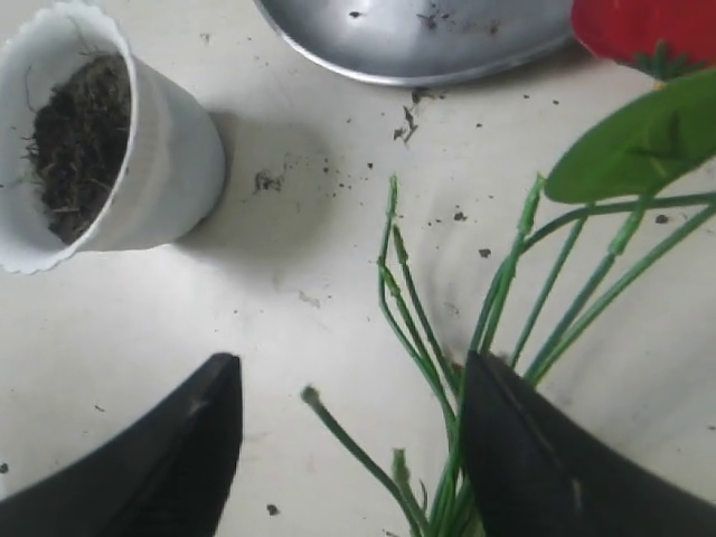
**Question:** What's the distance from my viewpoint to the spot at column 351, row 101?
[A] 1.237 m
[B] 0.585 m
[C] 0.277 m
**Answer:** C

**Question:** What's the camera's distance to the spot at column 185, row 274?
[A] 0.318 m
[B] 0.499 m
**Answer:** A

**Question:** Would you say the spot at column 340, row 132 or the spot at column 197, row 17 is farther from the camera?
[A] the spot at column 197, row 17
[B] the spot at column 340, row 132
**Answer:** A

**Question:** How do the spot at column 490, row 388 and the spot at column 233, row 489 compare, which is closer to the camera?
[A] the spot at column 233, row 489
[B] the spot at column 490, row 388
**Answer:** B

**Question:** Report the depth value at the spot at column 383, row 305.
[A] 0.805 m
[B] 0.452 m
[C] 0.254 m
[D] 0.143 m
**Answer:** C

